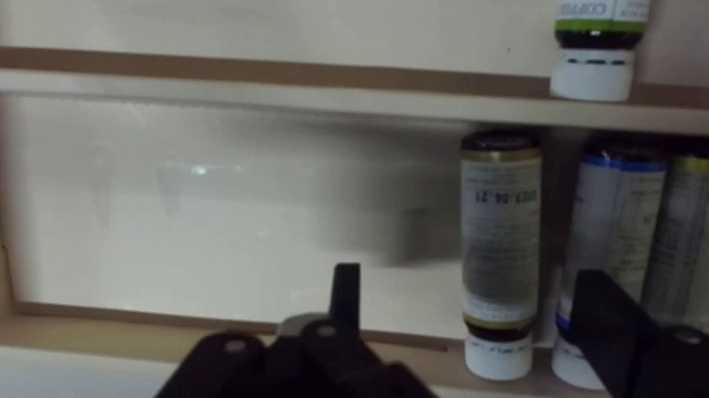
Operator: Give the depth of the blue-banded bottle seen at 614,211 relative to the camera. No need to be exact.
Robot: I'd say 6 inches.
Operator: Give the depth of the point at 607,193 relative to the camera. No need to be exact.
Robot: I'd say 6 inches.
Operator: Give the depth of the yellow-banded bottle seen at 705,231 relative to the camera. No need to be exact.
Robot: I'd say 6 inches.
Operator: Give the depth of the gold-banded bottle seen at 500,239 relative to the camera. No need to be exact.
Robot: I'd say 7 inches.
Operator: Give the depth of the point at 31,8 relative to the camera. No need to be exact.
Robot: I'd say 7 inches.
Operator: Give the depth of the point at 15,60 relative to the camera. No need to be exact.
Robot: I'd say 7 inches.
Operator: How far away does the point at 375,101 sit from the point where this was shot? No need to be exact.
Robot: Roughly 7 inches from the viewpoint.
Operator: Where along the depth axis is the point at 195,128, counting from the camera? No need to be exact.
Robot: Roughly 8 inches from the viewpoint.
